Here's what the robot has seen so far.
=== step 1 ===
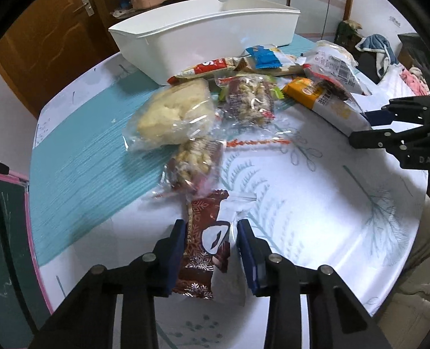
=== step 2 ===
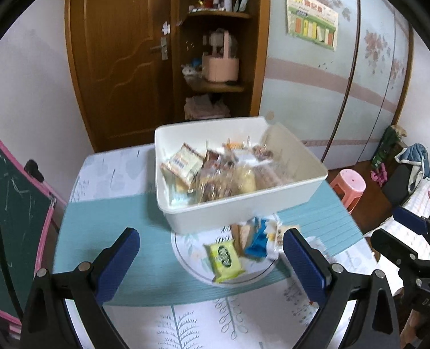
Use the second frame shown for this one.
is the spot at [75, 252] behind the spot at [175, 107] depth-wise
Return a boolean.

False

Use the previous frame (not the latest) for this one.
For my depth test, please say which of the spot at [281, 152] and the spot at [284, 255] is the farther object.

spot at [281, 152]

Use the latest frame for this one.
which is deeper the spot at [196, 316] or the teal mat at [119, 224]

teal mat at [119, 224]

